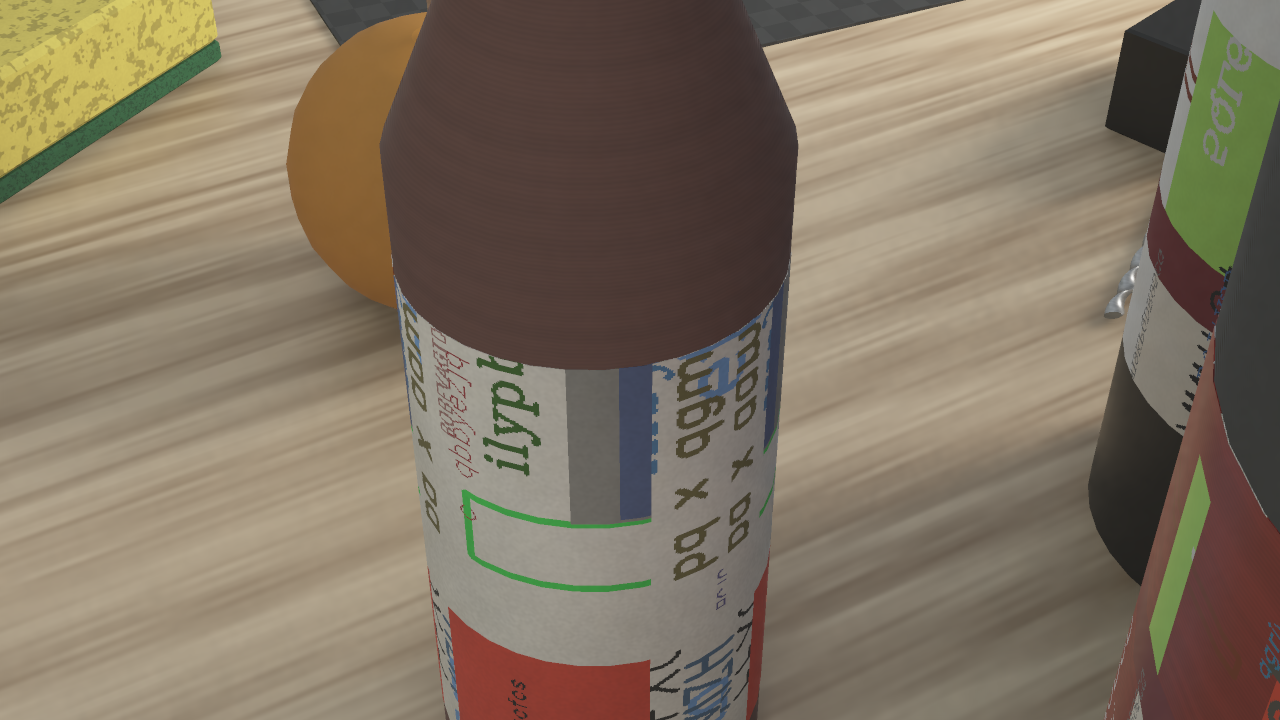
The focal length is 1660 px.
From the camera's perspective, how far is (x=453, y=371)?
0.725ft

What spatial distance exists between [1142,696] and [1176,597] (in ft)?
0.047

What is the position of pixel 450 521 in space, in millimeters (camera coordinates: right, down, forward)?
(-28, 24, 243)

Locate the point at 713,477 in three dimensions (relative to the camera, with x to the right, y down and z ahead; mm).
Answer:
(10, 16, 232)

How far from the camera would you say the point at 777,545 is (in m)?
0.336

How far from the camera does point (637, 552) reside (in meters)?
0.234

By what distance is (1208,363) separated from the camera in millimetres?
140

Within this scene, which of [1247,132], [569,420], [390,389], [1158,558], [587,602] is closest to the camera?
[1158,558]

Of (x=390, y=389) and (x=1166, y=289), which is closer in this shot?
(x=1166, y=289)

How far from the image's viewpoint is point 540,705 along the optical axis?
257 mm

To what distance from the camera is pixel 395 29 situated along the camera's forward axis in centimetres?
36.7

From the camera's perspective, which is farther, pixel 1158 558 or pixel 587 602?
pixel 587 602

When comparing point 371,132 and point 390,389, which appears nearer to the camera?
point 371,132

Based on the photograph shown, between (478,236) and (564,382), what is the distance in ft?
0.076

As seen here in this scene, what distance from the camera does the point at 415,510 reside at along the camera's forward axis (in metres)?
0.343

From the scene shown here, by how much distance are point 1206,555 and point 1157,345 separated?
0.175 meters

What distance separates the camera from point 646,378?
0.703 ft

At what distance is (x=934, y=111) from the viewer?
0.467 metres

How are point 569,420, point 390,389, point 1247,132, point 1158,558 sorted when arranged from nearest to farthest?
point 1158,558, point 569,420, point 1247,132, point 390,389

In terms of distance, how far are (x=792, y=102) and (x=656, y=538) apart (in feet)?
0.851

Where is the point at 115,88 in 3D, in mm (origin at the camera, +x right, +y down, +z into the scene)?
(-143, -74, 453)

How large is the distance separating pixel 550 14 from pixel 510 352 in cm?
4.4

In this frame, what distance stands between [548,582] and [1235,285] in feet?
0.419
